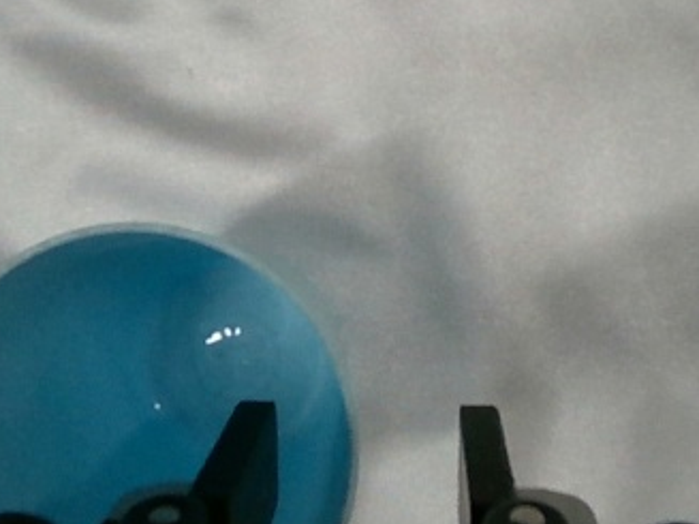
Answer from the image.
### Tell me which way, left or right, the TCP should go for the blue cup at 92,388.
left

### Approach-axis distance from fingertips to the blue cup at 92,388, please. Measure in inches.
1.2 in

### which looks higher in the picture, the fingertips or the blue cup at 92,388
the blue cup at 92,388

